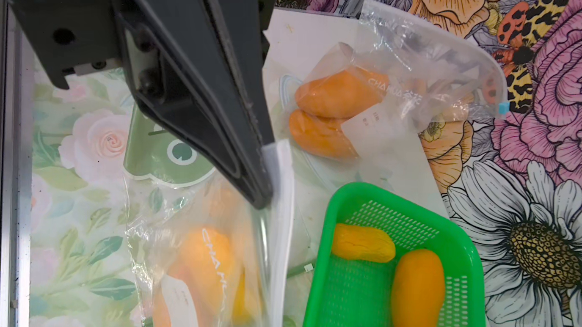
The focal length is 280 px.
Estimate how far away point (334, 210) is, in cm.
39.3
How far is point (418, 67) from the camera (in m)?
0.35
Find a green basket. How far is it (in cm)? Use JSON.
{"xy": [347, 320], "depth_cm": 43.9}
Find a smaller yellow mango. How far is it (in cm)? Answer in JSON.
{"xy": [361, 243], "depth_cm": 44.0}
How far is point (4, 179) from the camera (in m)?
0.37
